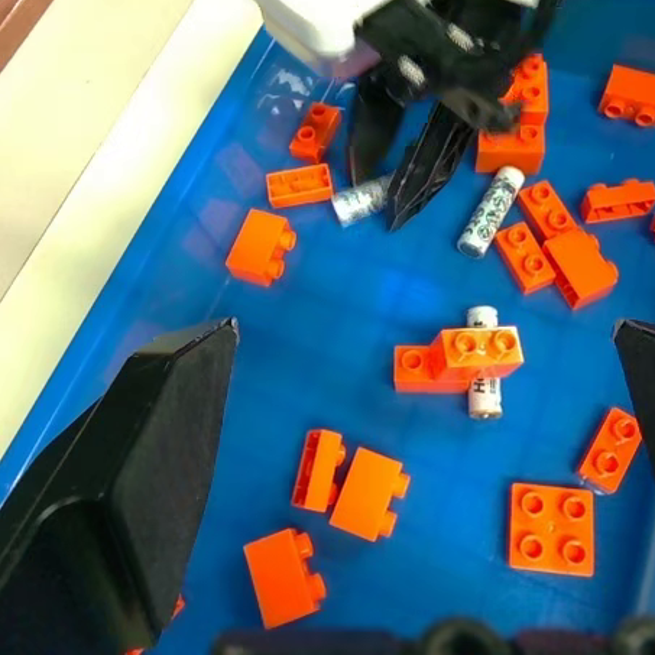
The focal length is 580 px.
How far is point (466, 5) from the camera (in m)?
0.18
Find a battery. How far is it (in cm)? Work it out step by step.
Pixel: (476, 239)
Opposite edges: (467, 255), (514, 167)
Size in the image = sqrt((514 - 467)^2 + (255 - 167)^2) = 100 px
Real size ≈ 4.7 cm
Distance = focal length * real size / size in the image = 580 * 4.7 / 100 = 27.3 cm
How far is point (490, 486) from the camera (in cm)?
22.6
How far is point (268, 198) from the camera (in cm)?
27.5
